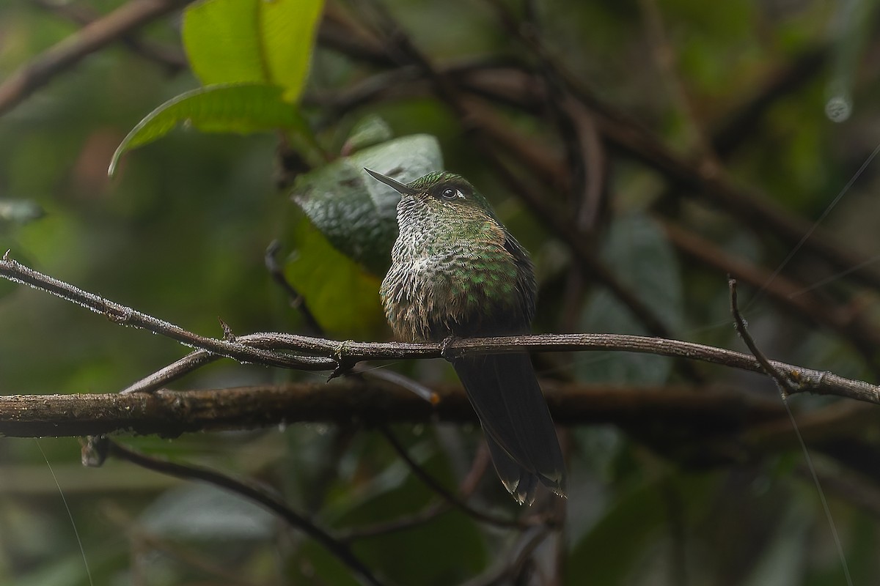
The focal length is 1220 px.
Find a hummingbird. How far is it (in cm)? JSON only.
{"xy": [475, 303], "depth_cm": 29.3}
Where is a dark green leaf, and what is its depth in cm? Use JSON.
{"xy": [364, 196], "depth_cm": 34.0}
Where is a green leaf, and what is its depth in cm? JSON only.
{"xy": [216, 115], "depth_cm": 37.9}
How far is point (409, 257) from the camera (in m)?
0.30
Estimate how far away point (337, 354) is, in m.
0.28
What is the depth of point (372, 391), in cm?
41.6
